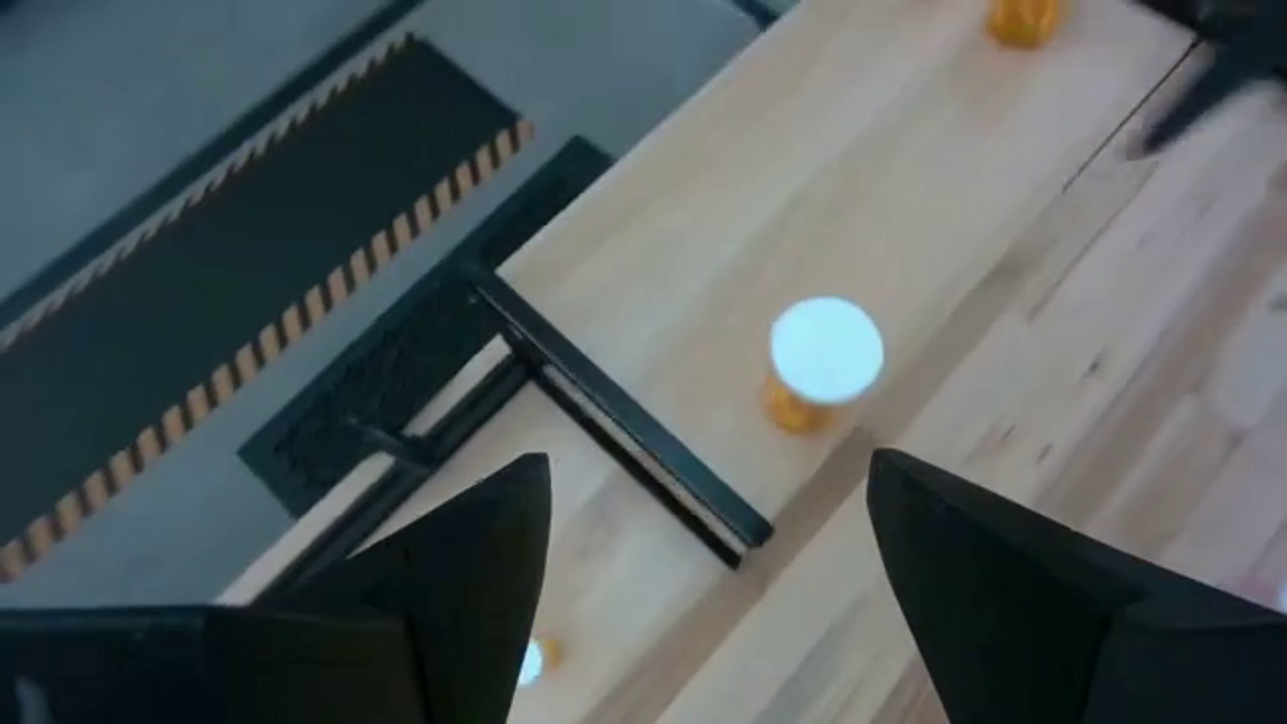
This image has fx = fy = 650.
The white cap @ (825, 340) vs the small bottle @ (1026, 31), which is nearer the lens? The closer one is the white cap.
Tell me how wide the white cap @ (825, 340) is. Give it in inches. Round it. 2 inches
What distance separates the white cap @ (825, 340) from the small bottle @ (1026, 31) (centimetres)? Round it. About 27 centimetres.
